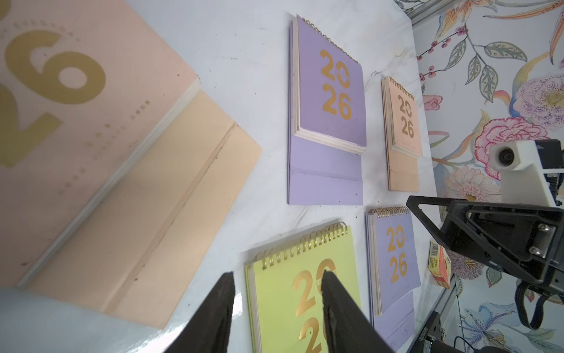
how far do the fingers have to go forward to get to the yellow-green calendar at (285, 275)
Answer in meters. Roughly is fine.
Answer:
0.06 m
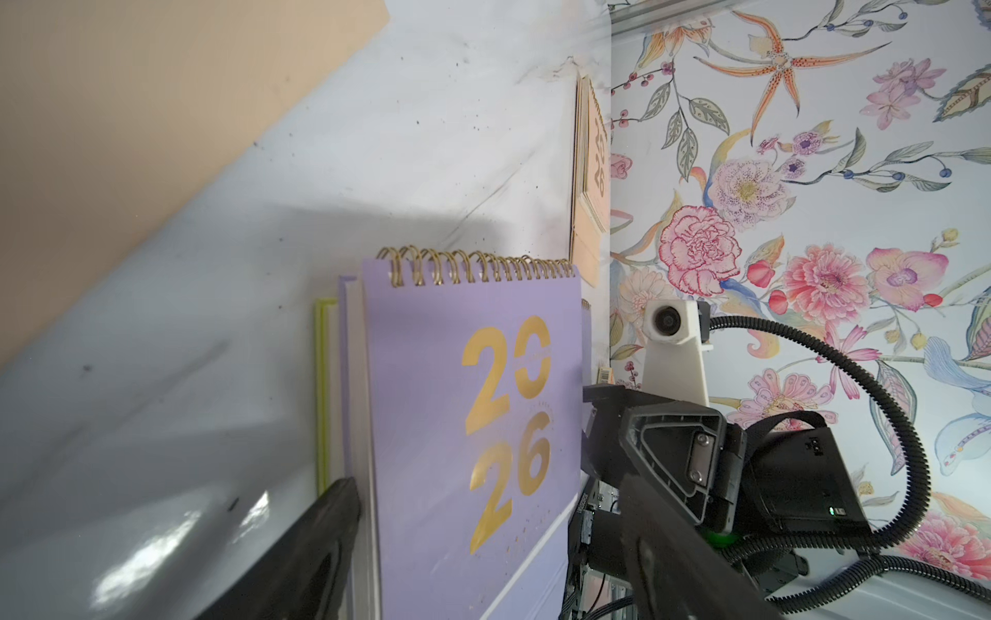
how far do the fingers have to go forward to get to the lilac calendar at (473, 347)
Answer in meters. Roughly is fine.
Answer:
0.04 m
